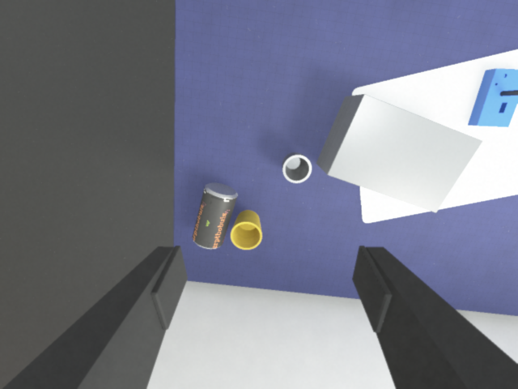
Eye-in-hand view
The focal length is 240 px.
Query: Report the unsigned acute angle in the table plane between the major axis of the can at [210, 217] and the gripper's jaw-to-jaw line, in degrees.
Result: 71
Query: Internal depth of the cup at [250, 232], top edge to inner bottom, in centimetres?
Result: 6.5
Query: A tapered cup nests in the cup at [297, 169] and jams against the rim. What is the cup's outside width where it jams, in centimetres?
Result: 4.3
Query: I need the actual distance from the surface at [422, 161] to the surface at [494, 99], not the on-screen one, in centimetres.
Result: 18.8
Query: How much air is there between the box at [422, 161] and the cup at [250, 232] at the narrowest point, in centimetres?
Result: 15.9
